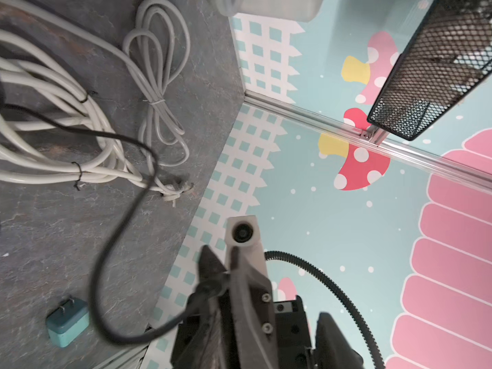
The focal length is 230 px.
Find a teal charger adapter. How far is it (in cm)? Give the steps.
Position in the image: (68, 320)
Opposite edges: (57, 308), (79, 334)
Apparent size = sqrt((79 - 57)^2 + (334 - 308)^2) = 34 px
Real size ≈ 4.7 cm
Distance from the camera = focal length * real size / apparent size = 230 * 4.7 / 34 = 31.8 cm
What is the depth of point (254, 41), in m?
0.58
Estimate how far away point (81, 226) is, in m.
0.31
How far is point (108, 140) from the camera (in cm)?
26.5
